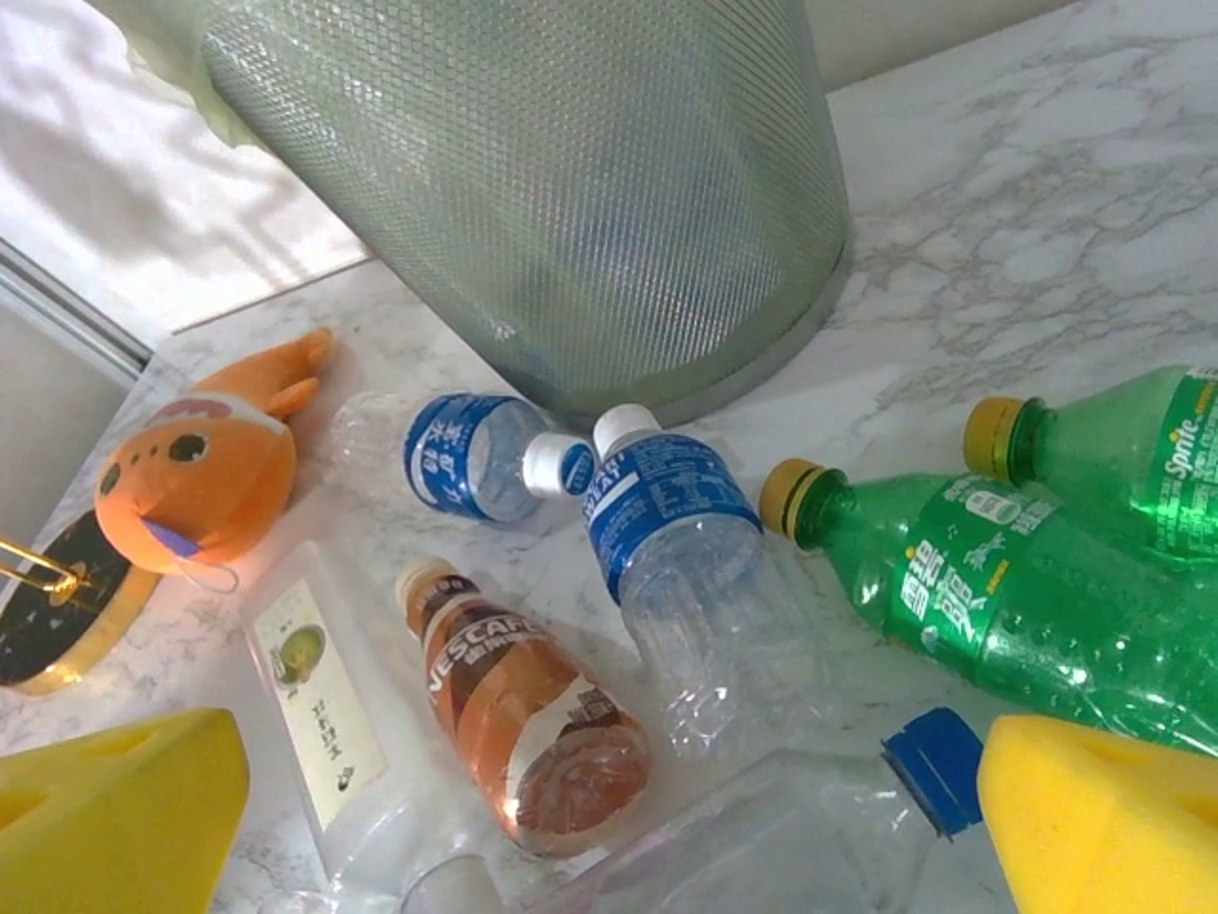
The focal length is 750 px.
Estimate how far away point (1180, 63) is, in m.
0.358
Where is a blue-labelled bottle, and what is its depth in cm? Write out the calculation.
Location: (476, 456)
Opposite edges: (456, 514), (469, 394)
Apparent size = sqrt((469 - 456)^2 + (514 - 394)^2) = 121 px
Physical size ≈ 5.9 cm
Distance from the camera = focal length * physical size / apparent size = 750 * 5.9 / 121 = 36.6 cm
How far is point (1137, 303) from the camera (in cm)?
29.8
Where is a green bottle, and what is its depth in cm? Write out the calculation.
Location: (971, 570)
Opposite edges: (966, 677), (1041, 501)
Apparent size = sqrt((1041 - 966)^2 + (677 - 501)^2) = 191 px
Physical size ≈ 5.6 cm
Distance from the camera = focal length * physical size / apparent size = 750 * 5.6 / 191 = 22.0 cm
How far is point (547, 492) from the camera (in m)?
0.346
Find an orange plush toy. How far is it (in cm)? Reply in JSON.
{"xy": [196, 486], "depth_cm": 42.8}
